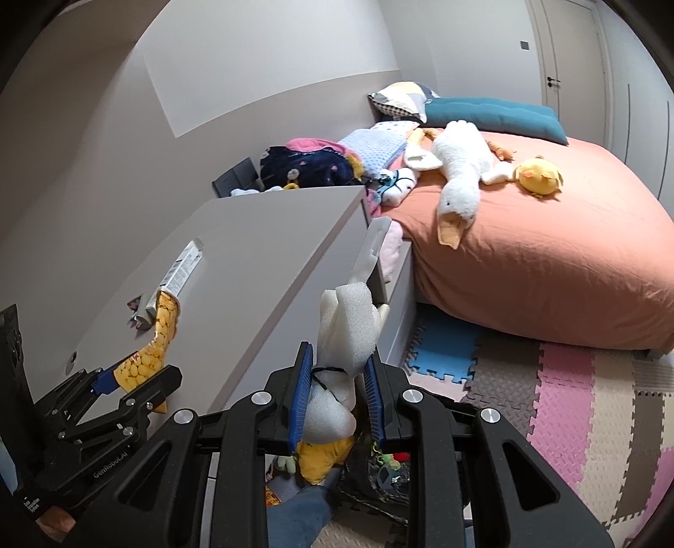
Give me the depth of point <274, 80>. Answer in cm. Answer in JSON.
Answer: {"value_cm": 75.3}
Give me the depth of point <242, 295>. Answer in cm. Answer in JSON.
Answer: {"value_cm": 31.1}
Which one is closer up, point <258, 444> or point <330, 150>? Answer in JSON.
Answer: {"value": "point <258, 444>"}
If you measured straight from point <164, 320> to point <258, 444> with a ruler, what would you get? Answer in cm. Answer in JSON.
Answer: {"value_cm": 12.9}
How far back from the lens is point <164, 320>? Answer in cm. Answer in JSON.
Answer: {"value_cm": 14.6}
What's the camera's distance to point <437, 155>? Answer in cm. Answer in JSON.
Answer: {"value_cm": 91.0}
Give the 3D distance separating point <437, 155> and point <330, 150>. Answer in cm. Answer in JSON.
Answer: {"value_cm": 50.7}
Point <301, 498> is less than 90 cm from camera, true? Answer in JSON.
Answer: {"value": true}
